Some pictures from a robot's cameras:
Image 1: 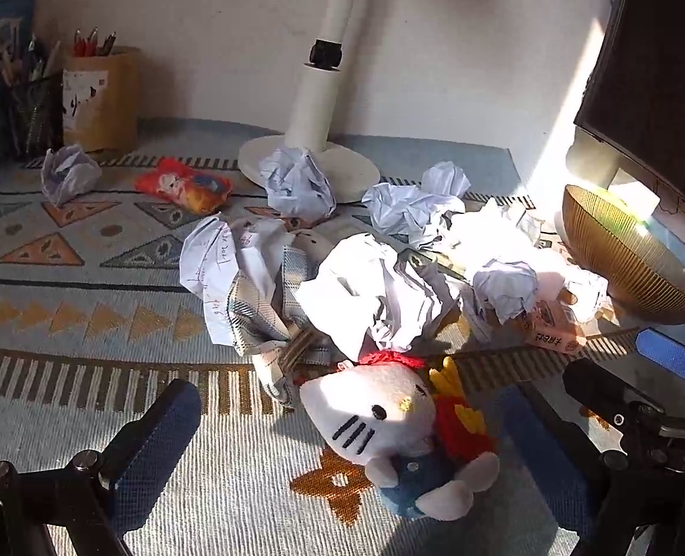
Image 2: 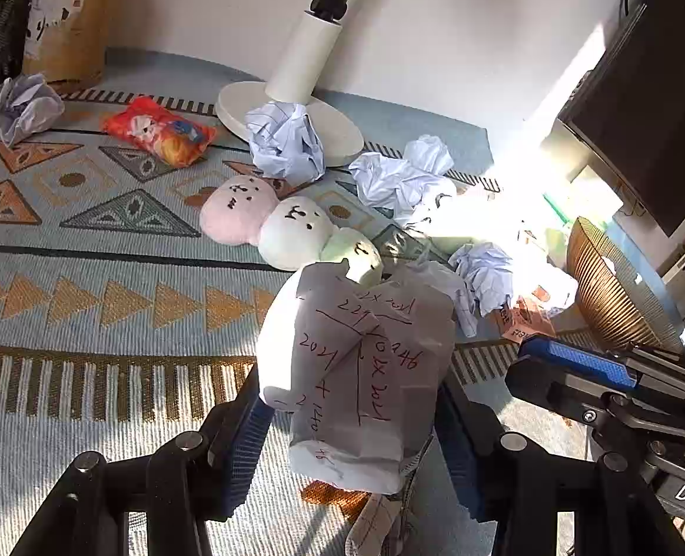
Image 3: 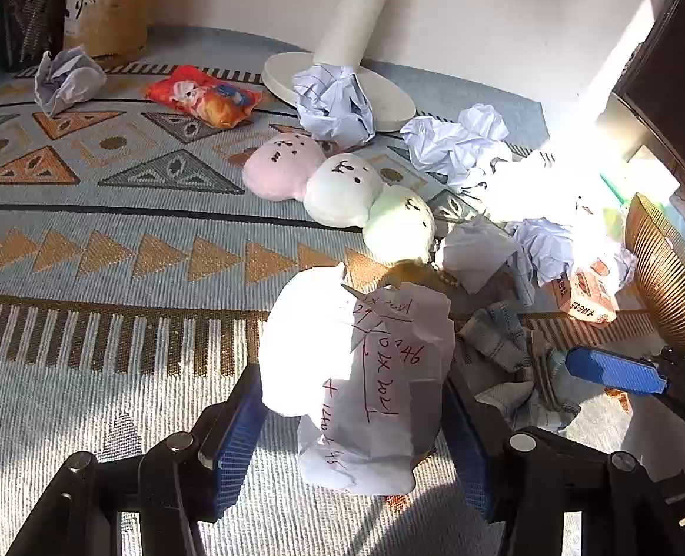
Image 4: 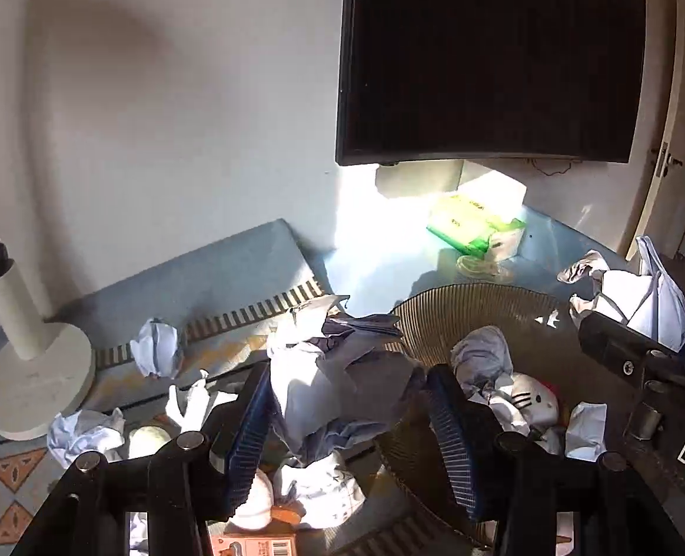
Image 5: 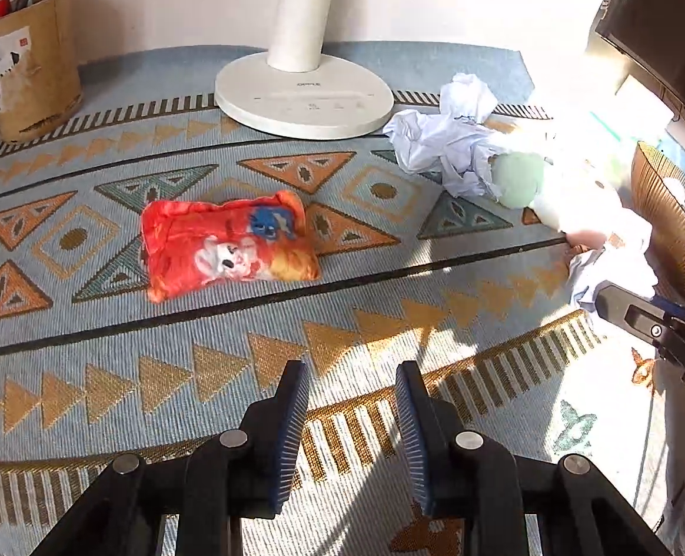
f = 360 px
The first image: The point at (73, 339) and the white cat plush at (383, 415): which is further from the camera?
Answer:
The point at (73, 339)
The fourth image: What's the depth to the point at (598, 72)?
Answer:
49.5 centimetres
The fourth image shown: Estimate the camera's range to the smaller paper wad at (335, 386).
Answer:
10.1 centimetres
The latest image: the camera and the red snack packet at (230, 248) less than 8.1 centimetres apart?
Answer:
No
